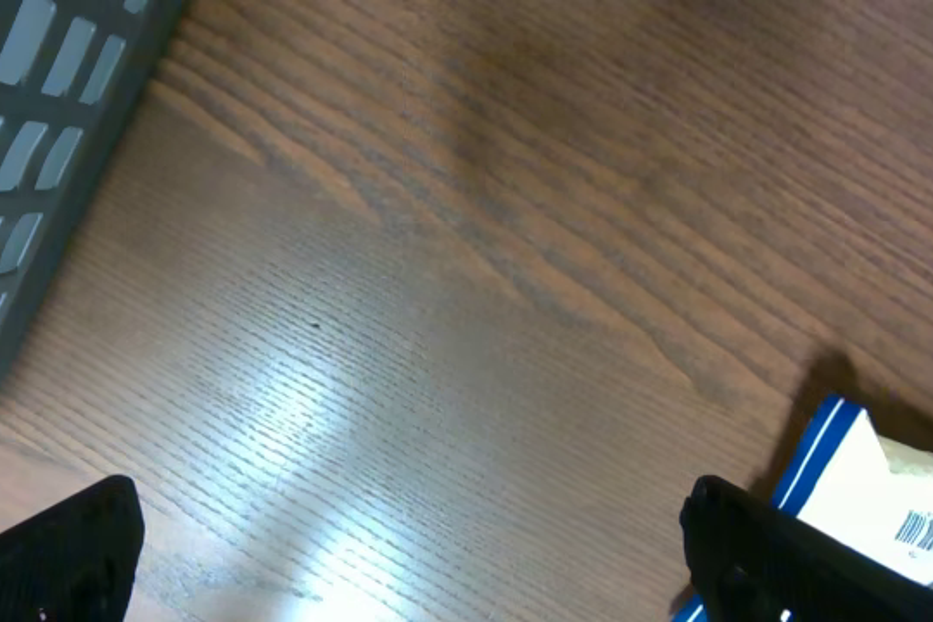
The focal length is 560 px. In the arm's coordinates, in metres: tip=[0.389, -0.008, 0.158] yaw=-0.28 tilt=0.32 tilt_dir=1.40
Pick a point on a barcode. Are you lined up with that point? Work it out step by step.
Barcode: pixel (926, 533)
Going straight down, the gripper lands at: (417, 335)
Gap right in the picture ≈ 0.228 m
Gap up in the picture ≈ -0.082 m
Picture right, in the arm's axes = (cos(yaw), sin(yaw)) = (cos(-0.28), sin(-0.28)) = (0.961, -0.276)
Picture up, in the arm's axes = (-sin(yaw), cos(yaw)) = (0.276, 0.961)
Move = gap right · picture right + gap up · picture up = 0.228 · (0.961, -0.276) + (-0.082) · (0.276, 0.961) = (0.196, -0.142) m
New position = tip + move = (0.389, -0.008) + (0.196, -0.142) = (0.585, -0.150) m
Length of the move = √(0.196² + (-0.142)²) = 0.242 m
Lined up (within 0.02 m)? 0.242 ≥ 0.02, so no
